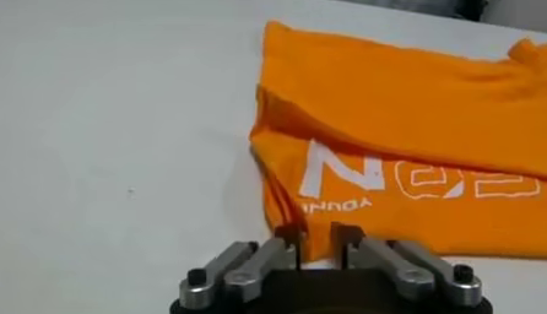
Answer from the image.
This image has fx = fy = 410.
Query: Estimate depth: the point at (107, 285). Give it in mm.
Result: 204mm.
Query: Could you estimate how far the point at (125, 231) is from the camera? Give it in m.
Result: 0.23m.
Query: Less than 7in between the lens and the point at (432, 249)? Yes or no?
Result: No.
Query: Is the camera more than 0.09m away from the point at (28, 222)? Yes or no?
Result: Yes.
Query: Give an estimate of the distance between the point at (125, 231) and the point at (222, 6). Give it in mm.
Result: 351mm.
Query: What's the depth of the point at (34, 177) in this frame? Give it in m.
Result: 0.25m.
